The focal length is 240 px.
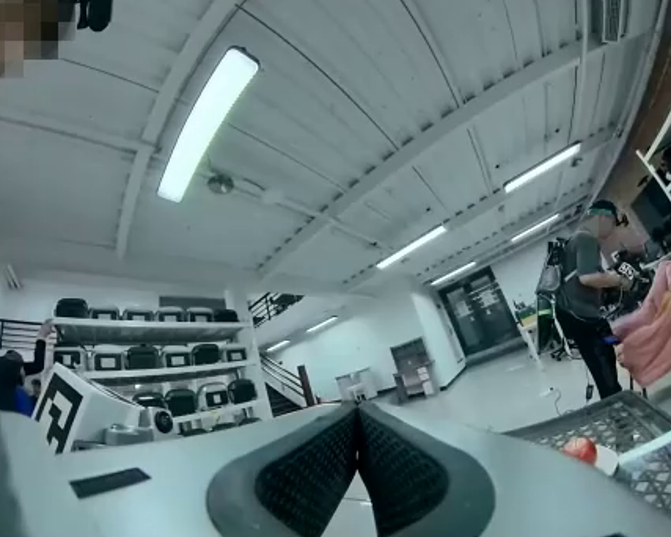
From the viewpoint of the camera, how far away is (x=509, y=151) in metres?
2.547

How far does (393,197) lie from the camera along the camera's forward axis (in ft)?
9.921

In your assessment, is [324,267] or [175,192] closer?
[175,192]

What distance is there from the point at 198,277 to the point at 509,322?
19.375ft

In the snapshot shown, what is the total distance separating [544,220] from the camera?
13.347ft

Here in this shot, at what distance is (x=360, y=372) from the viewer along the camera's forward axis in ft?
15.407

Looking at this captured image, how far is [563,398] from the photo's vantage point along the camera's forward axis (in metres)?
1.612

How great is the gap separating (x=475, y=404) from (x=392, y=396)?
1.969 meters

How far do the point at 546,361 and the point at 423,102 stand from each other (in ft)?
14.461

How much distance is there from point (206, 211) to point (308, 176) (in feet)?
3.798

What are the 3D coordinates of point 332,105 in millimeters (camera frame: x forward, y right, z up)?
(1774, -47, 1352)

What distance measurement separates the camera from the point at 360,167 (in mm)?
2432

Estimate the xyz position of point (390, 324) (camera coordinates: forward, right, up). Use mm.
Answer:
(4665, 1122, -1146)

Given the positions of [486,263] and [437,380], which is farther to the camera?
[486,263]

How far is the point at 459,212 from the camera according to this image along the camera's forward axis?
3742 millimetres

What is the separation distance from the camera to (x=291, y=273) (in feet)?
13.795

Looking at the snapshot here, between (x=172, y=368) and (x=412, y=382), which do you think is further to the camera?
(x=412, y=382)
